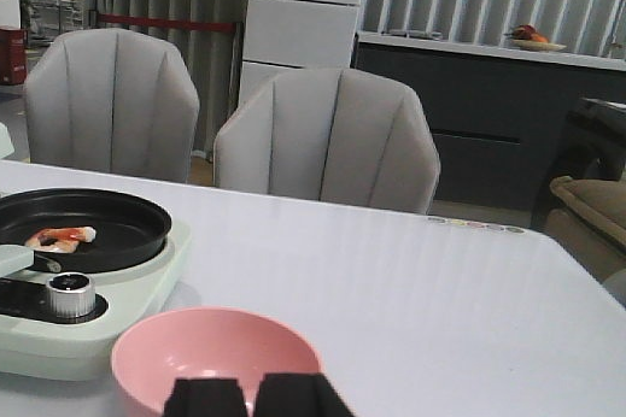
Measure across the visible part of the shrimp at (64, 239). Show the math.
Real size: about 5.5 cm
Opposite edges: (25, 241), (93, 239)
Apparent size = sqrt((93 - 25)^2 + (241 - 239)^2) = 68 px
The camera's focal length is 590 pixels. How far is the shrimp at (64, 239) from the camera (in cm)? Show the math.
Distance = focal length * real size / apparent size = 590 * 5.5 / 68 = 47.7 cm
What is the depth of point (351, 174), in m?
1.320
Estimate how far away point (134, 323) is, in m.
0.407
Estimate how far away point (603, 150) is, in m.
1.793
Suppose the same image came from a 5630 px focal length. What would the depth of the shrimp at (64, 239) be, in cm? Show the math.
Distance = focal length * real size / apparent size = 5630 * 5.5 / 68 = 455.4 cm
